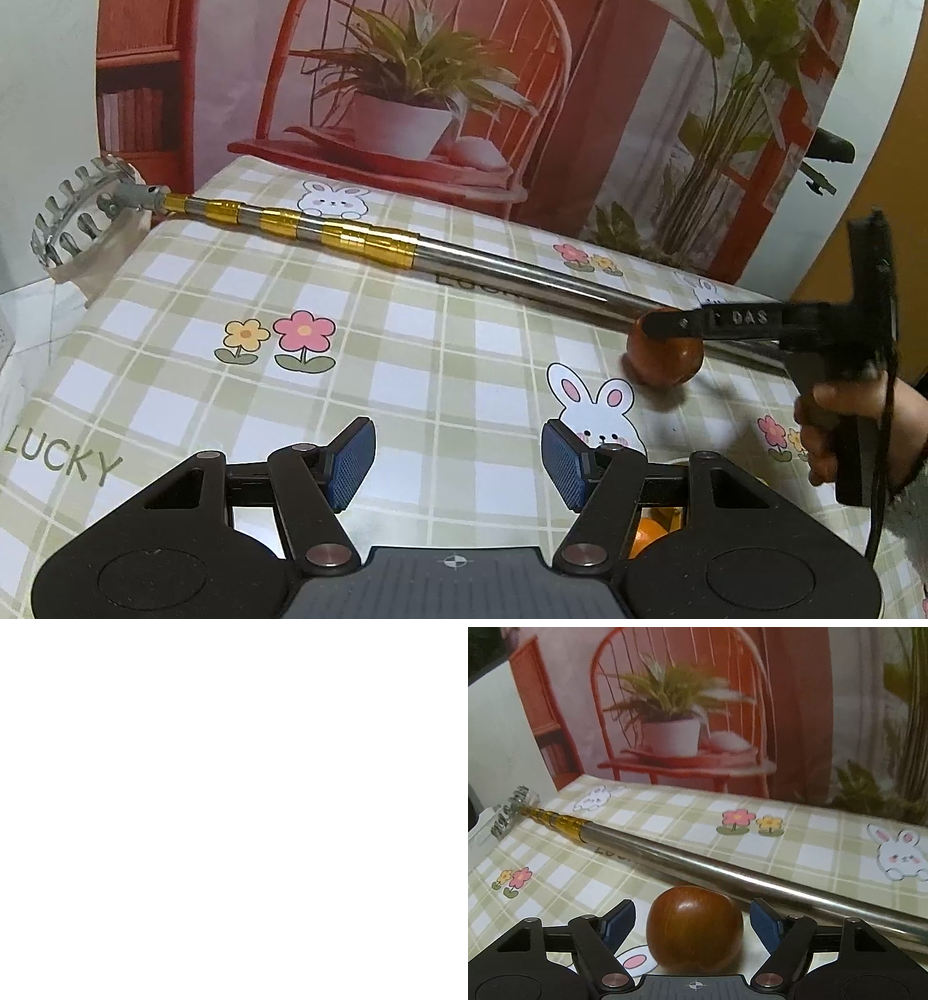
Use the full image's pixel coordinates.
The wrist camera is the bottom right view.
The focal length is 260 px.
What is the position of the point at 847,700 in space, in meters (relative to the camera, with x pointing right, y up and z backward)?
(0.248, 0.197, -0.359)

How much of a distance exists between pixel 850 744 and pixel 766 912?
0.418 metres

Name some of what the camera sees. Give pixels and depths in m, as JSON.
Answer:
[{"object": "reddish-brown apple", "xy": [695, 930], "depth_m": 0.143}, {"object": "long telescopic metal pole", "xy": [740, 874], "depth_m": 0.205}]

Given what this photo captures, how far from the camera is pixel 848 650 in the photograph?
1.009 feet

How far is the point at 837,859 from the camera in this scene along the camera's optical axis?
0.231 m

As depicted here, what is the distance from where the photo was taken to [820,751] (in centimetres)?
43.9

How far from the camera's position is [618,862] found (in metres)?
0.281

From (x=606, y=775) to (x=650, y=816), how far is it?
0.408m

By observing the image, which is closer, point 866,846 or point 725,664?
point 866,846

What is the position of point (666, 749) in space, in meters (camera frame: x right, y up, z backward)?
(-0.069, 0.145, -0.573)

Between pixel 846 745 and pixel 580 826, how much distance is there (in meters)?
0.449

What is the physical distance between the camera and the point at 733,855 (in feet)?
0.862

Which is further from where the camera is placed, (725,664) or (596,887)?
(725,664)

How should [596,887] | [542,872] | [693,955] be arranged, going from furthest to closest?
[542,872]
[596,887]
[693,955]

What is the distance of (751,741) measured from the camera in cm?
48.9

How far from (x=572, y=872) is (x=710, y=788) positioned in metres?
0.371

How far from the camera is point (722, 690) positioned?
1.462 feet

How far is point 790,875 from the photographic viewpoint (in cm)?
22.8
